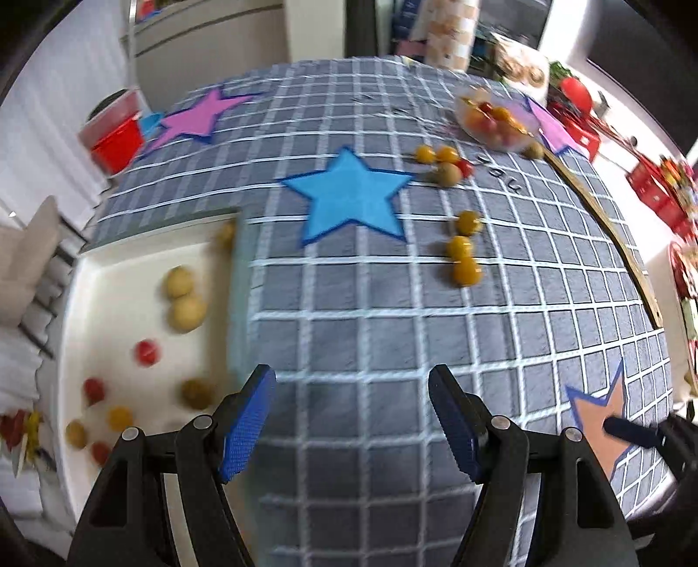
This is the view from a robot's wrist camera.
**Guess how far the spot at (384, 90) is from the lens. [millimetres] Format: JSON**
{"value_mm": 324}

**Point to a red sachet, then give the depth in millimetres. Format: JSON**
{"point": null, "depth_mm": null}

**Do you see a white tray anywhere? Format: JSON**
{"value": true}

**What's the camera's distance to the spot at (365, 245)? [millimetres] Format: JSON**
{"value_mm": 208}

